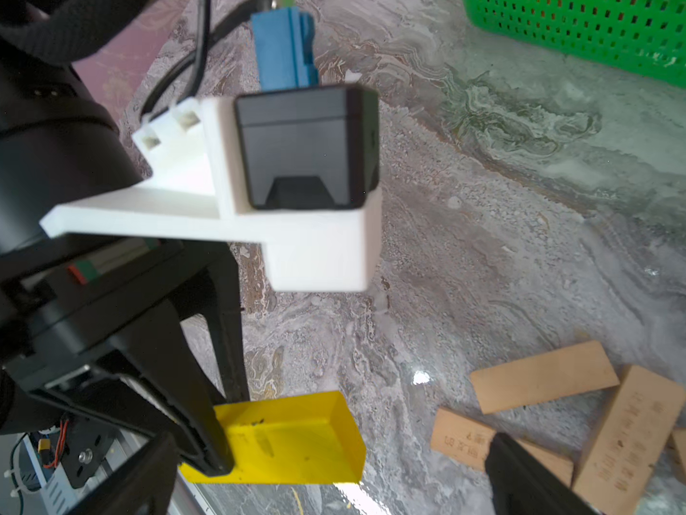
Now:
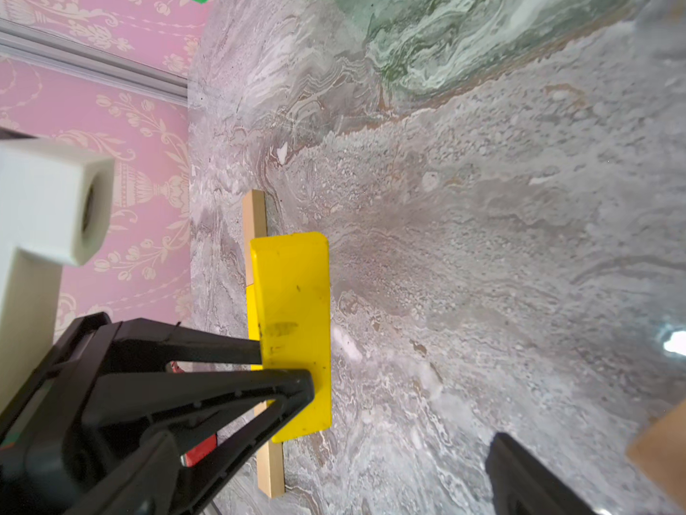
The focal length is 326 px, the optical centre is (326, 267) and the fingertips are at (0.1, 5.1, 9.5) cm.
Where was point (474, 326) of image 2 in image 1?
[427, 291]
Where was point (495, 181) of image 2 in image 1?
[488, 233]
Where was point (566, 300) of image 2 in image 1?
[480, 306]
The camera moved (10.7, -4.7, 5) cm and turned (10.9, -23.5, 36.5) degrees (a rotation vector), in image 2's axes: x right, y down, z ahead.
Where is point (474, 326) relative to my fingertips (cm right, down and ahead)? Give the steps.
Same point in image 1: (427, 291)
Lens distortion: small
Without the rotation = (427, 291) rotated by (-10.9, 23.5, -36.5) degrees = (614, 232)
Shift in x = 614 − 474 = 140 px
Pixels from centre = 614 − 326 = 288 px
Depth = (focal length × move right − pixels from centre × move ahead) ÷ shift = (326 × 10.7 − 288 × 5) ÷ 140 = (3488.2 − 1440) ÷ 140 = 2048.2 ÷ 140 = 14.6 cm
Right of the camera ≈ 6.6 cm
Down from the camera ≈ 2.4 cm
Offset = (right, down, depth) − fingertips = (6.6, 2.4, 14.6) − (0.1, 5.1, 9.5) = (6.5, -2.7, 5.1) cm
Would closing now pinch that exact spot? no
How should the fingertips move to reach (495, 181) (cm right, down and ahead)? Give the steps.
Same point in image 1: (488, 233)
Lens distortion: small
Without the rotation = (488, 233) rotated by (-10.9, 23.5, -36.5) degrees = (633, 125)
Shift in x = 633 − 495 = 138 px
Pixels from centre = 633 − 326 = 307 px
Depth = (focal length × move right − pixels from centre × move ahead) ÷ shift = (326 × 10.7 − 307 × 5) ÷ 138 = (3488.2 − 1535) ÷ 138 = 1953.2 ÷ 138 = 14.2 cm
Right of the camera ≈ 7.4 cm
Down from the camera ≈ -3.4 cm
Offset = (right, down, depth) − fingertips = (7.4, -3.4, 14.2) − (0.1, 5.1, 9.5) = (7.3, -8.5, 4.7) cm
Would closing now pinch that exact spot? no
